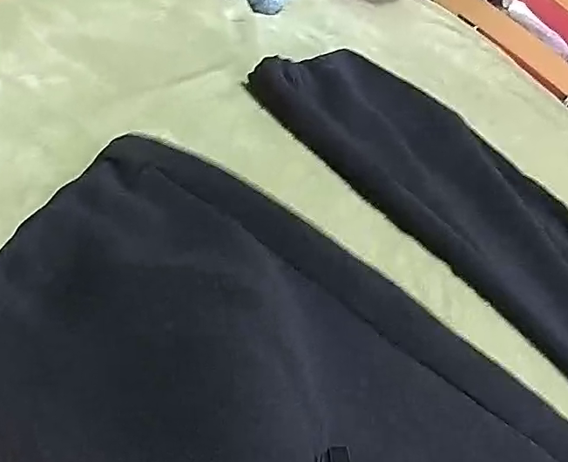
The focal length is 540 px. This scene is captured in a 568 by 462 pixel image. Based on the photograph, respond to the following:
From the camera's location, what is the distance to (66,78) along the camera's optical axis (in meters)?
0.289

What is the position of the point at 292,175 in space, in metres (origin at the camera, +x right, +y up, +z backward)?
(0.005, 0.034, -0.329)

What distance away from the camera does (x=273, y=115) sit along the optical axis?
1.243 feet

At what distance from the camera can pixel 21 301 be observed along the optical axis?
15.4 centimetres

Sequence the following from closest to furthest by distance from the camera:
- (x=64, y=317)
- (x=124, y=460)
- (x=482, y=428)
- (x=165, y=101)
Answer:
(x=124, y=460) → (x=64, y=317) → (x=482, y=428) → (x=165, y=101)

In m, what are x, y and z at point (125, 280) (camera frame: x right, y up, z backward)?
(-0.052, -0.015, -0.169)

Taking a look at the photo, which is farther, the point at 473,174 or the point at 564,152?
the point at 564,152

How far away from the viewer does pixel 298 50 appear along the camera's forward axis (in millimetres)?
519

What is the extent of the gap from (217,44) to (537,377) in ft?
1.145

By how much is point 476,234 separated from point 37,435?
1.088ft

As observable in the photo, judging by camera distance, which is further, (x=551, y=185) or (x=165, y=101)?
(x=551, y=185)

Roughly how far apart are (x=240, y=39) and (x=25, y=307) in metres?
0.369

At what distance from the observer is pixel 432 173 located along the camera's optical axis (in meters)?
0.412

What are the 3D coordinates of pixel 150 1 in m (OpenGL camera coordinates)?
(-0.117, 0.207, -0.436)

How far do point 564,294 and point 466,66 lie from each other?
2.031 feet

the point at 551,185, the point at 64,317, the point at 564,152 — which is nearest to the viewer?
the point at 64,317

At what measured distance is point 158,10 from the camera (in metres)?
0.425

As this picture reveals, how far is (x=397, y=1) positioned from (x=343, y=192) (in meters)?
0.783

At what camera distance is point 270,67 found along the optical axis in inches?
15.31

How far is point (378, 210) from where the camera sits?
0.350m

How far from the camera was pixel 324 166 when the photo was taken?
0.361 metres

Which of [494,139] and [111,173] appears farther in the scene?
[494,139]

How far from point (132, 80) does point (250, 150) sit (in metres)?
0.088
